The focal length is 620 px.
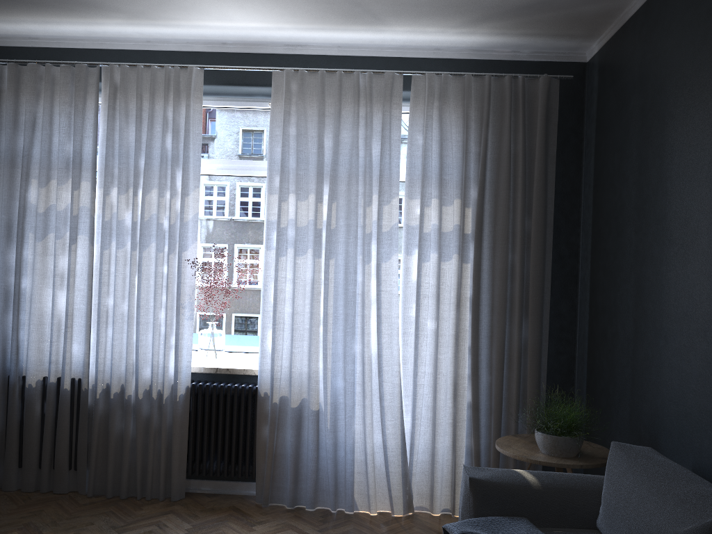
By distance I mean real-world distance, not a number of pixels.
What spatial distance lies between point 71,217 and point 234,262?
3.54 ft

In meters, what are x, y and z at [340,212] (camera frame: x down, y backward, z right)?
(-0.41, -3.93, -0.10)

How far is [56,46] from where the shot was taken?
4168 millimetres

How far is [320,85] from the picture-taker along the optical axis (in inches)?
154

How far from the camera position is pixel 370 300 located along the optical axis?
3863 millimetres

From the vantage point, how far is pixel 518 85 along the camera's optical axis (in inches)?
153

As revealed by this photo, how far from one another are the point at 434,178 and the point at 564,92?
3.50 ft

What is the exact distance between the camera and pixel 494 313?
388cm

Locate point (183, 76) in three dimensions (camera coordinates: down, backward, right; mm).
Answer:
(-1289, -3974, -1114)

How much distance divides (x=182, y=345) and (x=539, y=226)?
2.37m

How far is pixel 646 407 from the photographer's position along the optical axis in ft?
9.86

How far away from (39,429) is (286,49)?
9.73 feet

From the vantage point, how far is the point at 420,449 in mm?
3900

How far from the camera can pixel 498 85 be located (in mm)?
3912

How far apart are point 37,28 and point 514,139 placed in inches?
124

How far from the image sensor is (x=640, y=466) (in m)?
2.38

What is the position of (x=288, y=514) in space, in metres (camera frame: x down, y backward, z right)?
(1.45, -3.77, -0.42)

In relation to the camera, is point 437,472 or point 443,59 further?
point 443,59

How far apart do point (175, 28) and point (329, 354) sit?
228 cm
